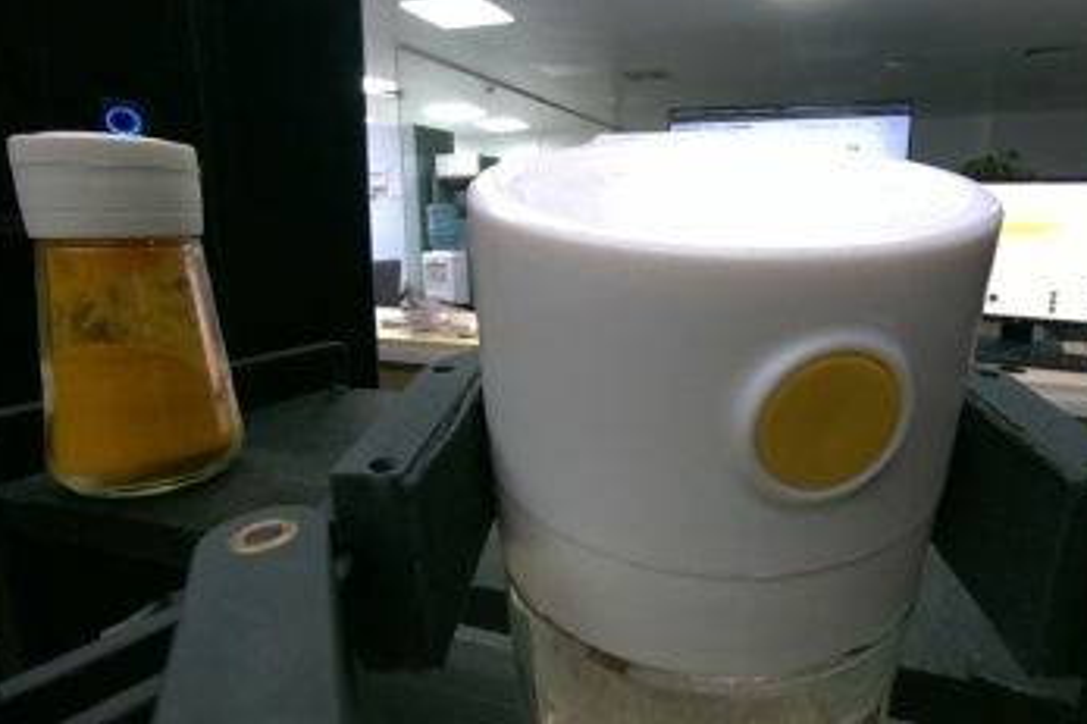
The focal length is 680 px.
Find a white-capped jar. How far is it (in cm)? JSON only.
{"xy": [731, 427], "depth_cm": 6.0}
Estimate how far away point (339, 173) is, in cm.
121.9
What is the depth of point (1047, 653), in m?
0.07
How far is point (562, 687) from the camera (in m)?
0.08
